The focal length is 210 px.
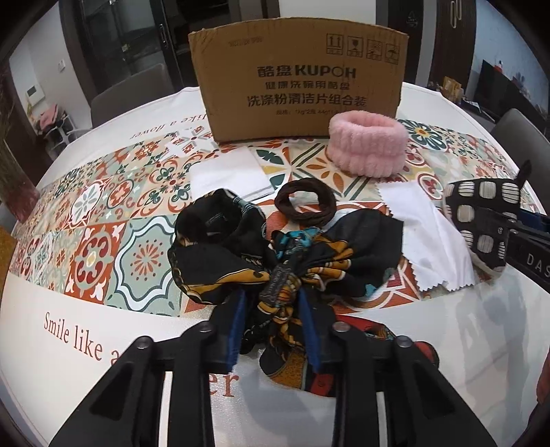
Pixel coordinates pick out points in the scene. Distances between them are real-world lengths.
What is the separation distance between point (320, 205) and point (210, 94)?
0.165 meters

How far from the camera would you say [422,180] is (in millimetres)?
189

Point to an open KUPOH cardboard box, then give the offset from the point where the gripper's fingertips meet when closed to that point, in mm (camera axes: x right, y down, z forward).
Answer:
[295,82], offset (24, -189, 44)

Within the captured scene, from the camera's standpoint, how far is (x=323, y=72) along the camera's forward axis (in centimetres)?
16.3

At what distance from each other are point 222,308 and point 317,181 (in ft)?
0.394

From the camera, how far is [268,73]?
0.548 feet

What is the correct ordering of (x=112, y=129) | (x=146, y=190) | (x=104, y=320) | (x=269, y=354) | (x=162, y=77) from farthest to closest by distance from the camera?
(x=162, y=77)
(x=112, y=129)
(x=146, y=190)
(x=104, y=320)
(x=269, y=354)

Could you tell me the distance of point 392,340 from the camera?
0.069m

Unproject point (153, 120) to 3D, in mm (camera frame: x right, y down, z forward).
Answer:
(-260, -247, 359)

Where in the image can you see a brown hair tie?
(304, 203)

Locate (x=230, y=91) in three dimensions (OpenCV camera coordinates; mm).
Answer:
(-44, -150, 183)

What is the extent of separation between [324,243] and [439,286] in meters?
0.107

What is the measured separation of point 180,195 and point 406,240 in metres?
0.218

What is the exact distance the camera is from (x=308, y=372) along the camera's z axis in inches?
3.94

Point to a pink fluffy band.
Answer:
(366, 144)

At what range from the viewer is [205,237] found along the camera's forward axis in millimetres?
125

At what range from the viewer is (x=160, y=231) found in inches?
7.09

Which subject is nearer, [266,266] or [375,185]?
[266,266]

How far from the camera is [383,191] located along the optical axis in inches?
7.12

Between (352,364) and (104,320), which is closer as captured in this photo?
(352,364)
